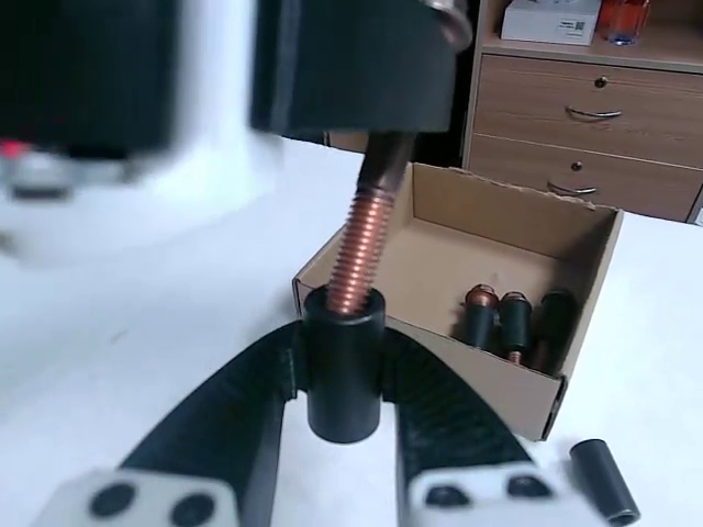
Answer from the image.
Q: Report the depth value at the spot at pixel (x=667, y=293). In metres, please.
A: Looking through the camera, the spot at pixel (x=667, y=293) is about 0.335 m away.
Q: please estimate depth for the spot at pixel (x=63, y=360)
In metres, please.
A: The spot at pixel (x=63, y=360) is at a depth of 0.320 m.
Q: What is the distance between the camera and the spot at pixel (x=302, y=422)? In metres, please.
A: From the lens, the spot at pixel (x=302, y=422) is about 0.274 m away.
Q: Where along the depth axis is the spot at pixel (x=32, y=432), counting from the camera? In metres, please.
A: The spot at pixel (x=32, y=432) is at a depth of 0.279 m.
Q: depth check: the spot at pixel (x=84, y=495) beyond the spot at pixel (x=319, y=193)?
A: No
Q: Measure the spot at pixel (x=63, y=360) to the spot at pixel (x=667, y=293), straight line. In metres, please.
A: The straight-line distance between the spot at pixel (x=63, y=360) and the spot at pixel (x=667, y=293) is 0.401 m.
